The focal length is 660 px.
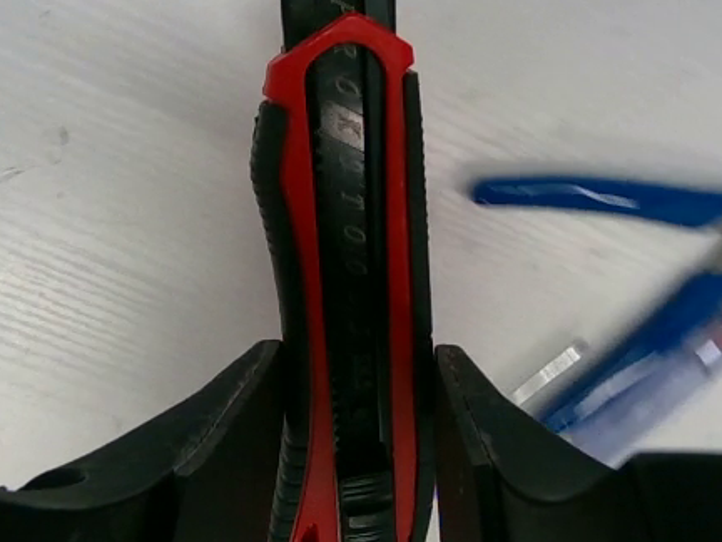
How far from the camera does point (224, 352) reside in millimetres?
189

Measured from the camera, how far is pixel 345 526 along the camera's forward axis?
0.14 m

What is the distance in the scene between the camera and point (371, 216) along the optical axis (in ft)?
0.40

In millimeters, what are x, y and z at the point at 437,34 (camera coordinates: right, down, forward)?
(20, -61, 170)

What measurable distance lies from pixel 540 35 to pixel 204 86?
3.52 inches

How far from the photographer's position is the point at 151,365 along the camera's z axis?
18.6 centimetres

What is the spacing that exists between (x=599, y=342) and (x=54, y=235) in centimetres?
16.6

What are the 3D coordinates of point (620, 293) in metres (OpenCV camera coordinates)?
(0.084, 0.007, 0.207)

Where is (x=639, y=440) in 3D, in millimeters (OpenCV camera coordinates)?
(100, 61, 230)

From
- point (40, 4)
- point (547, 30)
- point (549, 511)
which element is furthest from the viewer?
point (547, 30)

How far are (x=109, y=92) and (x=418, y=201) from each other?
0.282 ft

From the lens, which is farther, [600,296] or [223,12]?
[600,296]

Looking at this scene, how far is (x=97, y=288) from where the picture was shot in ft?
0.58

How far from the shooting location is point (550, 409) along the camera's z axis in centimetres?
21.2

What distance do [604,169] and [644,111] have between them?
0.02 metres

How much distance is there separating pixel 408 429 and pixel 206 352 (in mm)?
76

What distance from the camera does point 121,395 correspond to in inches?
7.38

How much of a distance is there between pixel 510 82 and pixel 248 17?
0.07 m

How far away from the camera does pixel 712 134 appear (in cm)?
19.4

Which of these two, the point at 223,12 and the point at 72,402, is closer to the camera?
the point at 223,12

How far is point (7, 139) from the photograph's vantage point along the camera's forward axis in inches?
6.28

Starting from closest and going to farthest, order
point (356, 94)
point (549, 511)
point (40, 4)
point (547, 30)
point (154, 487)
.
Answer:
point (549, 511) < point (154, 487) < point (356, 94) < point (40, 4) < point (547, 30)
